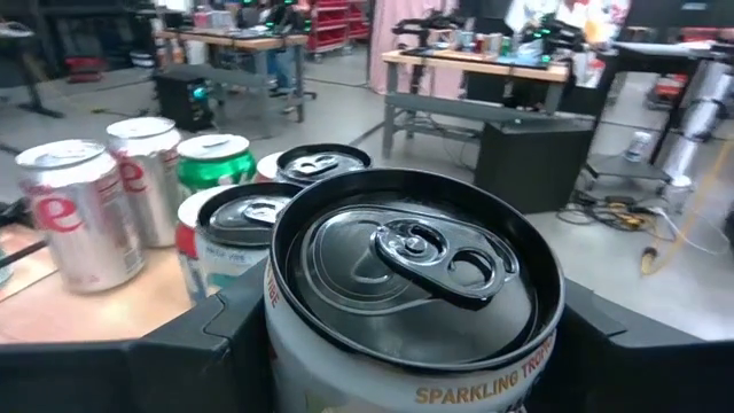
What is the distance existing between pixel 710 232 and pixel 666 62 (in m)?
1.124

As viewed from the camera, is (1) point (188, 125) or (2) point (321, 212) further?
(1) point (188, 125)

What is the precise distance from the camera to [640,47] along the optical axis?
236.9 centimetres

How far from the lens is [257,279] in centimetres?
8.2

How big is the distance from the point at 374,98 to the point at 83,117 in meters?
2.897

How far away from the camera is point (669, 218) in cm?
236.3

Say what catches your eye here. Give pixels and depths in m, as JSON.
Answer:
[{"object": "black box", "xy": [533, 161], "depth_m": 2.169}, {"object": "grey bench", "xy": [459, 109], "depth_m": 2.631}]

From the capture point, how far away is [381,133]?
339.6cm

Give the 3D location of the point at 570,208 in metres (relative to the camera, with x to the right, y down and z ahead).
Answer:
(1.372, 0.038, 2.476)

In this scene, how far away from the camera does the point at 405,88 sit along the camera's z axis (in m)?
3.015

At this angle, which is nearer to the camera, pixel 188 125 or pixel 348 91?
pixel 188 125

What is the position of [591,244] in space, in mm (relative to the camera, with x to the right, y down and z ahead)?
(1297, 243, 2124)

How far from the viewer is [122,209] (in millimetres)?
309

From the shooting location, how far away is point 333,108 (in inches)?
157.12

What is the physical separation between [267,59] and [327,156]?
323.2 centimetres

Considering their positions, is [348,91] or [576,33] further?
[348,91]

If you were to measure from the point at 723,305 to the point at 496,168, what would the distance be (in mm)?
1224

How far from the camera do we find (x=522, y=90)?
2.576 meters
